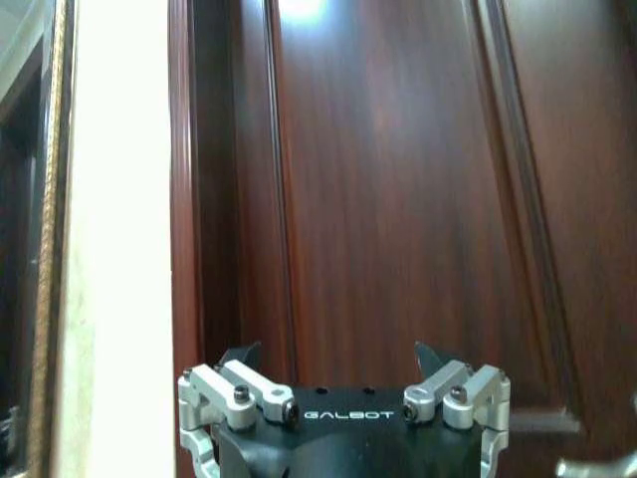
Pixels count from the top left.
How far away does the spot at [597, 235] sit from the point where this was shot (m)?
~0.371 m
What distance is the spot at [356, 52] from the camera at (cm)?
~58.8 cm
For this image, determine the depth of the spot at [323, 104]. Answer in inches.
~24.4 in
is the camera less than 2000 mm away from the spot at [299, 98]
yep
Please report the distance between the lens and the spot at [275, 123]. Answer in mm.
~690 mm
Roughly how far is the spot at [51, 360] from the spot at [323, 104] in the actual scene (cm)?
~77.6 cm
